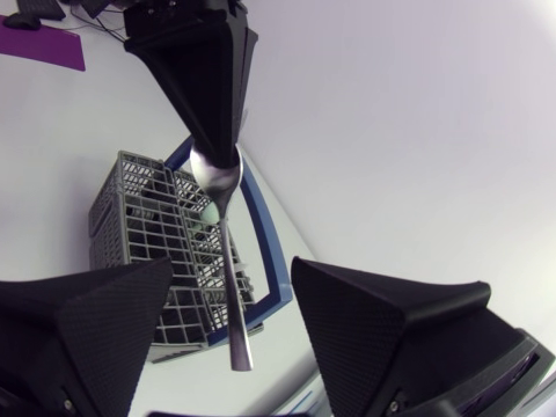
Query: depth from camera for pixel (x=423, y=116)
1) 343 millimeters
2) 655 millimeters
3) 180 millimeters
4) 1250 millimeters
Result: 2
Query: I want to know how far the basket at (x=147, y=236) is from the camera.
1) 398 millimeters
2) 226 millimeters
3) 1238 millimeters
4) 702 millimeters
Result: 2
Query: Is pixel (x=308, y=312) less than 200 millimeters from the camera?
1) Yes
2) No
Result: 1
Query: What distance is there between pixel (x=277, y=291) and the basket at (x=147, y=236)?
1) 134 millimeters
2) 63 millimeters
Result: 1
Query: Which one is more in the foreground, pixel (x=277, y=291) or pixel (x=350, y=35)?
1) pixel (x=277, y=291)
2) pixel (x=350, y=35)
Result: 1
